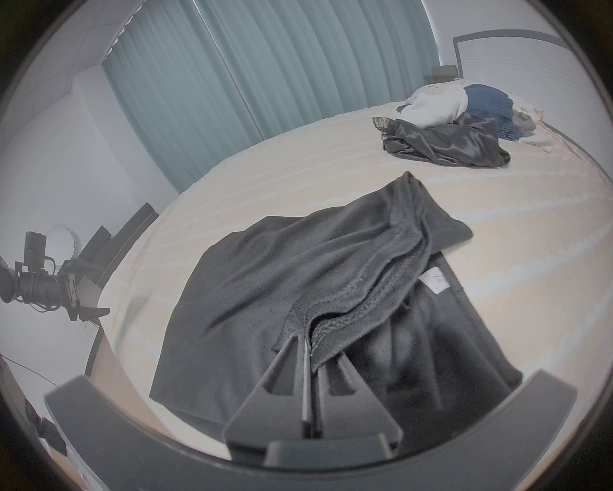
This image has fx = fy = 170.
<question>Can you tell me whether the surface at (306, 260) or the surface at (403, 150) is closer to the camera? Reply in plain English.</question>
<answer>the surface at (306, 260)</answer>
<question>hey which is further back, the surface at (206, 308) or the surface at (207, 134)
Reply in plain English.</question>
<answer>I'd go with the surface at (207, 134).</answer>
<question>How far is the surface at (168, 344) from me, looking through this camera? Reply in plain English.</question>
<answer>I'd estimate 12.8 centimeters.</answer>
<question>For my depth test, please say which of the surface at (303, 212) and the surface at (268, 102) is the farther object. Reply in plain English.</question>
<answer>The surface at (268, 102), by depth.</answer>
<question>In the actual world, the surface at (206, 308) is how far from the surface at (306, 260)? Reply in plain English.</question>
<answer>Best guess: 10.9 centimeters.</answer>
